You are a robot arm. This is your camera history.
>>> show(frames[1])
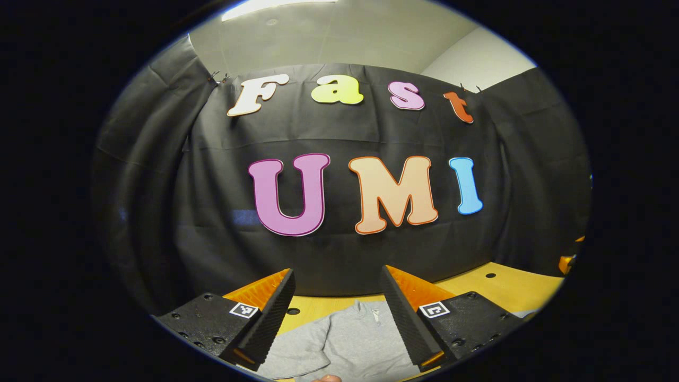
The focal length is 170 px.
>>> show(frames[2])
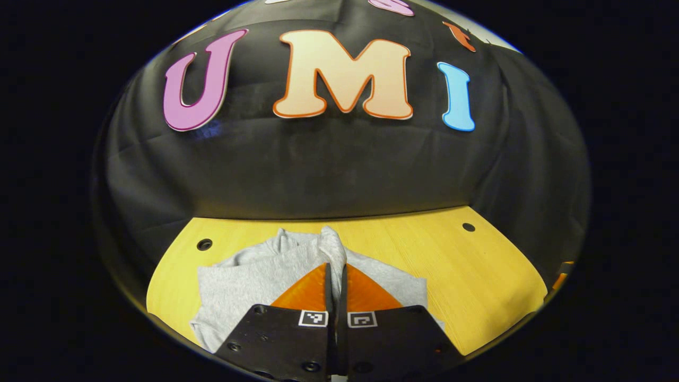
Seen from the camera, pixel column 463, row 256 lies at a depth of 34cm.
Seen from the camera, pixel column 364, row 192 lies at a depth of 46cm.
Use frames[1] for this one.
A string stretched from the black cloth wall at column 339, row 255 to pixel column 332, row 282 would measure 14cm.
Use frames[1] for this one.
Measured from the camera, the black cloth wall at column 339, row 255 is 59cm away.
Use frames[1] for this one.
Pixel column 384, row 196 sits 62cm from the camera.
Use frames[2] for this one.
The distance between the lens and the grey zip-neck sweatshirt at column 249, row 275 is 24cm.
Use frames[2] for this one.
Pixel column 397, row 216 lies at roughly 51cm from the camera.
